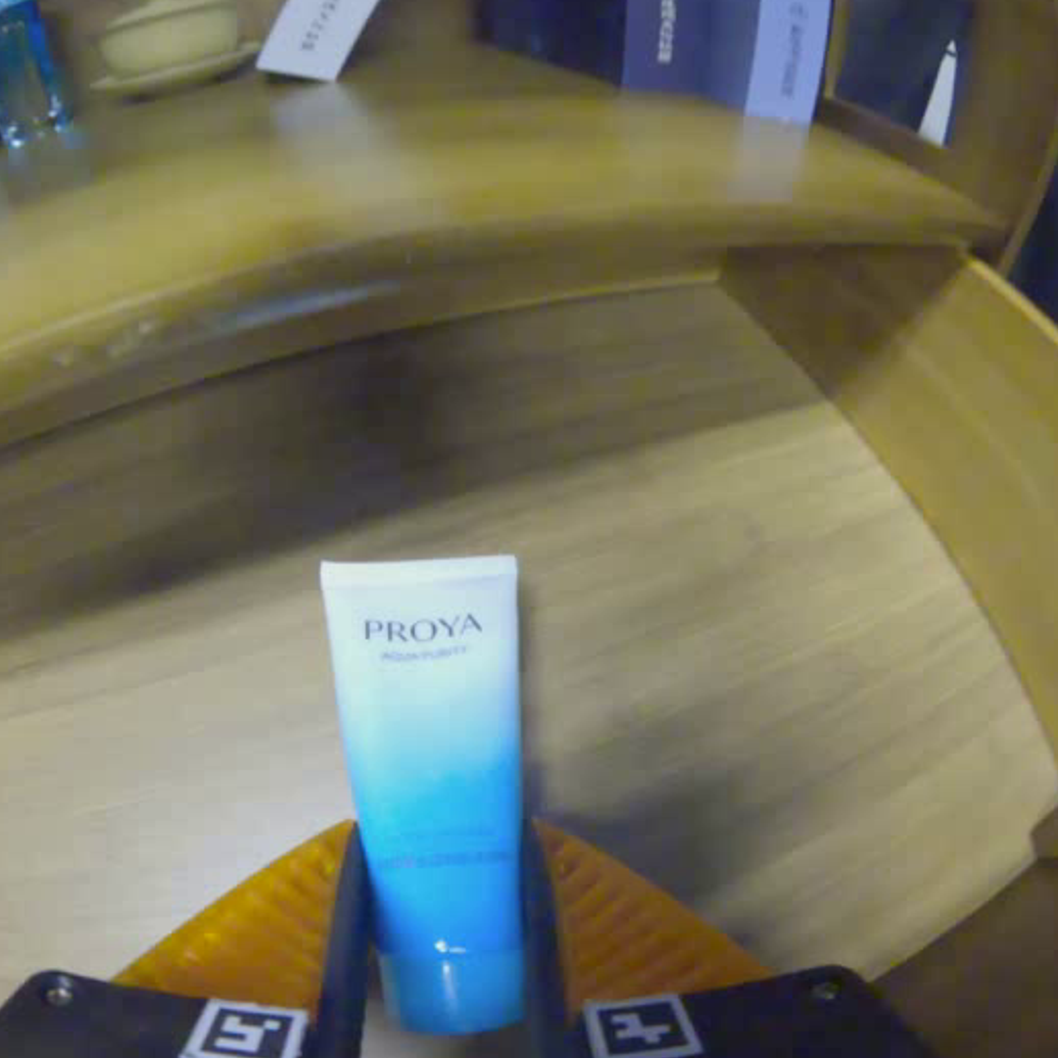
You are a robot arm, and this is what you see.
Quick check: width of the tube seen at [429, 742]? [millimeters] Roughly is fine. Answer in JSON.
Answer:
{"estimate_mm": 33}
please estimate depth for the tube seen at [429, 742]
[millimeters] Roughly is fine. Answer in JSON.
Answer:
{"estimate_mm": 122}
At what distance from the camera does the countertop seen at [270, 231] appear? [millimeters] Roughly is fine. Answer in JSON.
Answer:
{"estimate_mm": 111}
